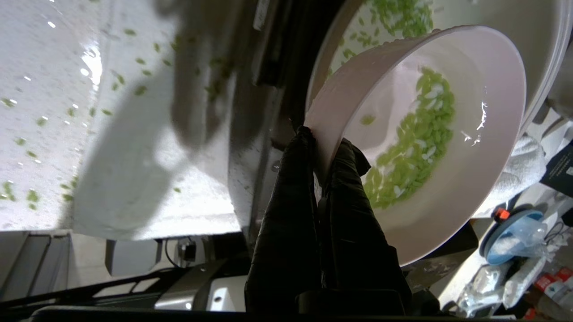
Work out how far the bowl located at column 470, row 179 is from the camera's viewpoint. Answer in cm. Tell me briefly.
Its depth is about 19.2 centimetres.
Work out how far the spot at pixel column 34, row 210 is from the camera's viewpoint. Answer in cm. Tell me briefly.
Its depth is about 31.7 centimetres.
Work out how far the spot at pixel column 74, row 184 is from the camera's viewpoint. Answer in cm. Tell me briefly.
Its depth is about 32.3 centimetres.
